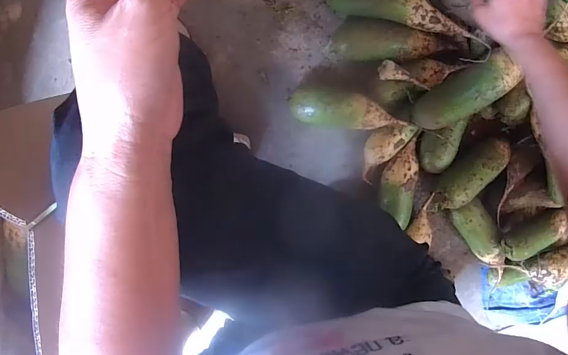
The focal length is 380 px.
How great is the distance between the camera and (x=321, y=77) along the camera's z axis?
2.007 ft

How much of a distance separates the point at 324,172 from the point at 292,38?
237 millimetres

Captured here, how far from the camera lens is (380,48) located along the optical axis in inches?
21.17

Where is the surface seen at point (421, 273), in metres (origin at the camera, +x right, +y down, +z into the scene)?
(0.142, 0.101, 0.369)

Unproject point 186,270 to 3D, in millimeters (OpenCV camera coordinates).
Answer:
(-85, 77, 308)

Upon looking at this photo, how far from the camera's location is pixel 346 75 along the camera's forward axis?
591 millimetres

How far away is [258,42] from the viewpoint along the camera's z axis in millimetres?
602

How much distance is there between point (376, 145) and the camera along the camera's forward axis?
0.593 meters

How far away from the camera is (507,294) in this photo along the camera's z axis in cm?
71.2

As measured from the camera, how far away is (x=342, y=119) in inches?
22.71

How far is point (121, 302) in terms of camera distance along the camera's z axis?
6.63 inches

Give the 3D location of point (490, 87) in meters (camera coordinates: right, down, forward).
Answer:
(0.282, -0.130, 0.456)

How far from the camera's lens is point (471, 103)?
476 millimetres
